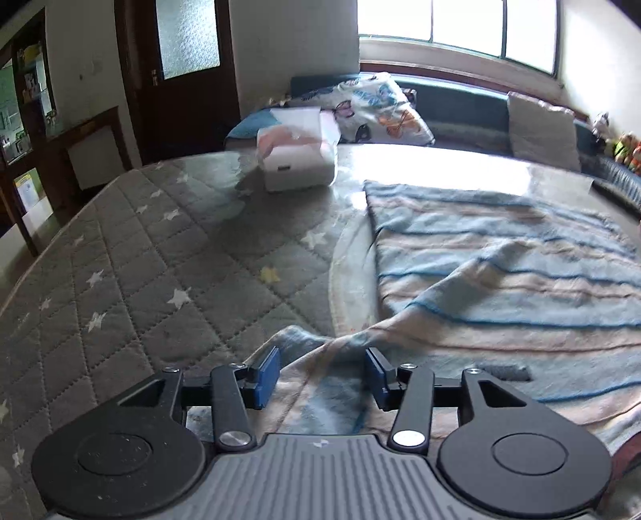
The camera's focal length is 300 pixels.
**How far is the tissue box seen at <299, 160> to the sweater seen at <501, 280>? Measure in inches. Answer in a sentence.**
That's roughly 9.9in.

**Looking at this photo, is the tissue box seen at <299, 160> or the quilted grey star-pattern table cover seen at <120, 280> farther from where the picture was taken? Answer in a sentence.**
My answer is the tissue box.

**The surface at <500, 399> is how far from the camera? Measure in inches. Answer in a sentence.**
I'd say 3.0in.

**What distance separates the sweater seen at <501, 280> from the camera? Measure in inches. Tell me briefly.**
9.0in or so.

